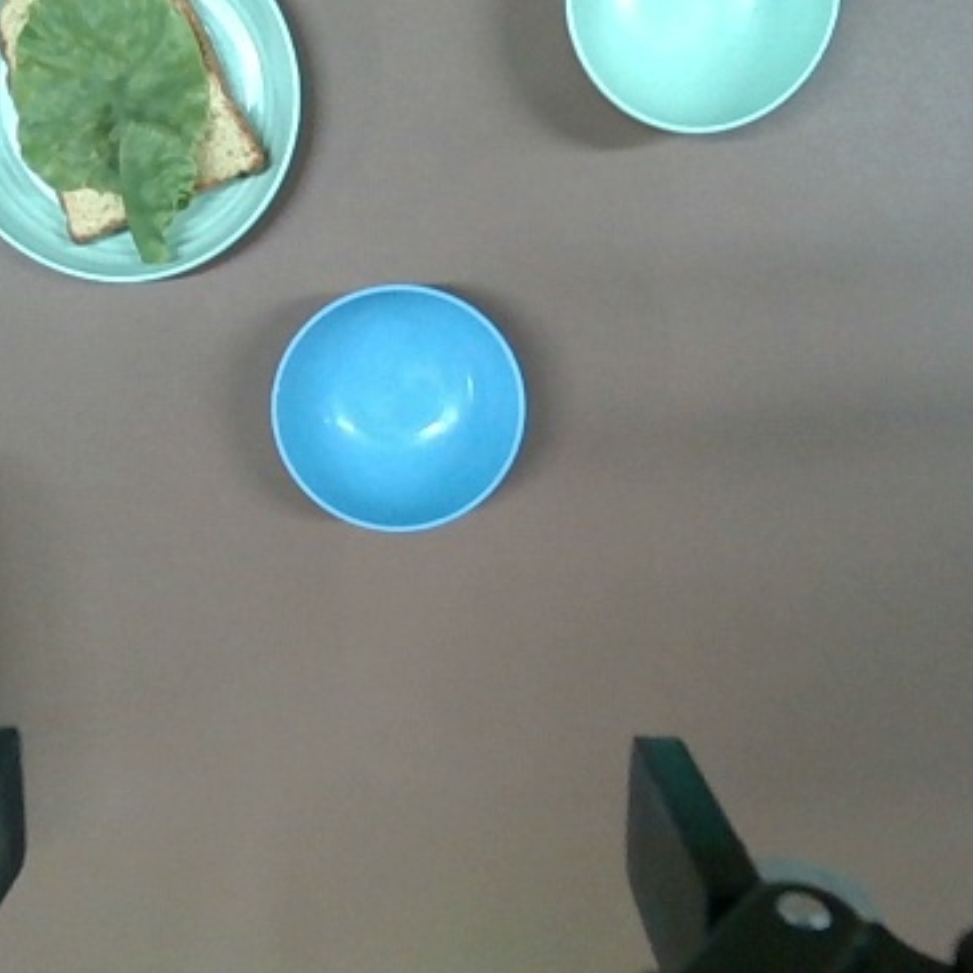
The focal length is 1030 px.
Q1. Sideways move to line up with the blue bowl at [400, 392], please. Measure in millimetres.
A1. right: 13 millimetres

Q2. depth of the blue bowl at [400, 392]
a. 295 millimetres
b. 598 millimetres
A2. b

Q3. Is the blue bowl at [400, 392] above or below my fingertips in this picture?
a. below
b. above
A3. b

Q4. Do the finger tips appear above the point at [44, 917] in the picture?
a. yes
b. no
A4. a

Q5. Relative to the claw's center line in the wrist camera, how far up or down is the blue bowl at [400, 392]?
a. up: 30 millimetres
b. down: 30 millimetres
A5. a

